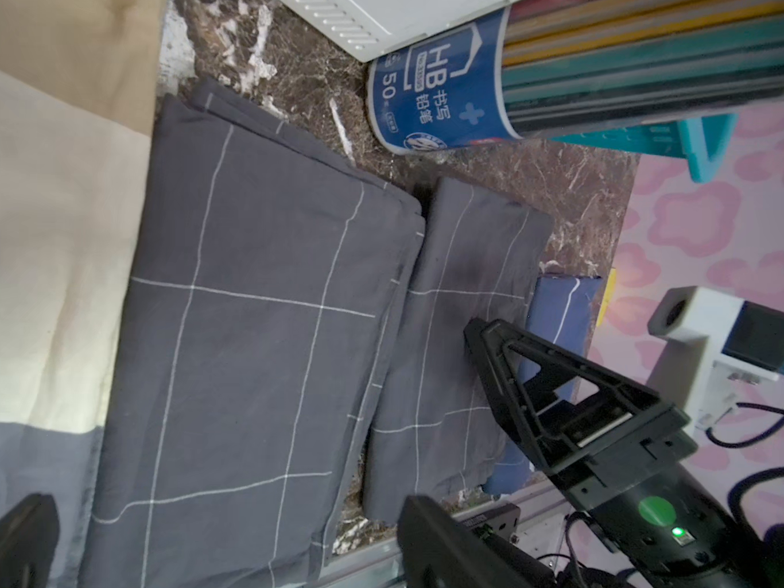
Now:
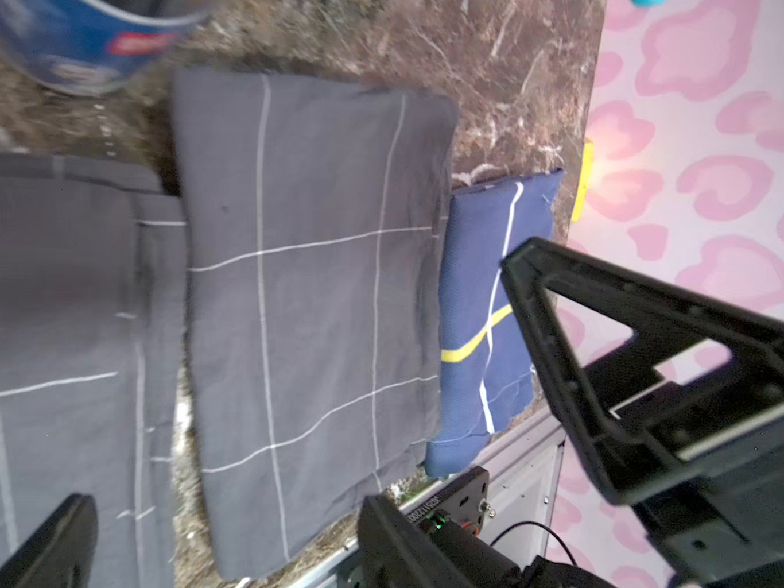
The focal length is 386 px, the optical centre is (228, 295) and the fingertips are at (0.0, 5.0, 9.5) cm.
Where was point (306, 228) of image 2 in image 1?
[462, 281]
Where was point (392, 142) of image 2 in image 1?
[514, 236]
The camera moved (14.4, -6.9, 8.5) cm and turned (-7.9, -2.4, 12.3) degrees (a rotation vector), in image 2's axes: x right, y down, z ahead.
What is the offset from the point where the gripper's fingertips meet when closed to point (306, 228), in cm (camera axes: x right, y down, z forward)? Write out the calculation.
Same point in image 1: (462, 281)
Lens distortion: small
Without the rotation = (462, 281) rotated by (7.9, 2.4, -12.3) degrees = (476, 172)
Shift in x = 476 - 306 = 170 px
Pixels from centre = 476 - 228 = 248 px
Depth = (focal length * move right - pixels from centre * move ahead) / shift = (386 * 14.4 - 248 * 8.5) / 170 = (5558.4 - 2108) / 170 = 3450.4 / 170 = 20.3 cm
Right of the camera ~ 4.1 cm
Down from the camera ~ -3.3 cm
Offset = (right, down, depth) - fingertips = (4.1, -3.3, 20.3) - (0.0, 5.0, 9.5) = (4.1, -8.3, 10.8) cm
Is that point where the fingertips would close? no
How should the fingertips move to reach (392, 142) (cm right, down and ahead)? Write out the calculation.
Same point in image 1: (514, 236)
Lens distortion: small
Without the rotation = (514, 236) rotated by (7.9, 2.4, -12.3) degrees = (526, 110)
Shift in x = 526 - 392 = 134 px
Pixels from centre = 526 - 228 = 298 px
Depth = (focal length * move right - pixels from centre * move ahead) / shift = (386 * 14.4 - 298 * 8.5) / 134 = (5558.4 - 2533) / 134 = 3025.4 / 134 = 22.6 cm
Right of the camera ~ 9.6 cm
Down from the camera ~ -8.4 cm
Offset = (right, down, depth) - fingertips = (9.6, -8.4, 22.6) - (0.0, 5.0, 9.5) = (9.6, -13.4, 13.1) cm
Is that point where the fingertips would close? no
